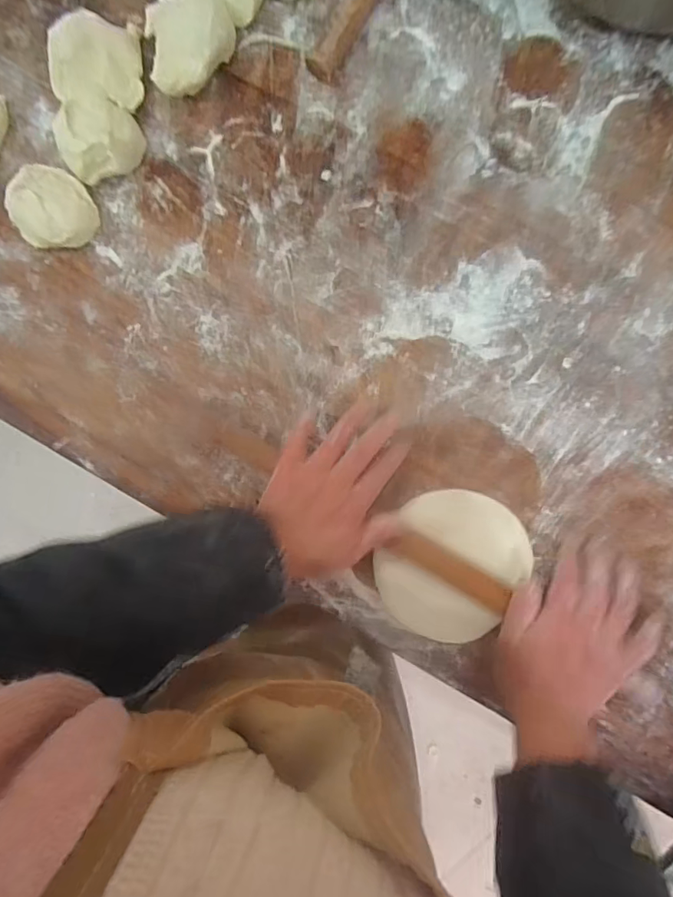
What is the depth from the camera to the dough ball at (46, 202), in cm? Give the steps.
Edge pixels: (4, 208), (97, 208)
Real size across the line of sight ≈ 8.4 cm
Size in the image = 97 - 4 = 93 px
Focal length ≈ 500 px
Distance from the camera = focal length * real size / size in the image = 500 * 8.4 / 93 = 45.2 cm
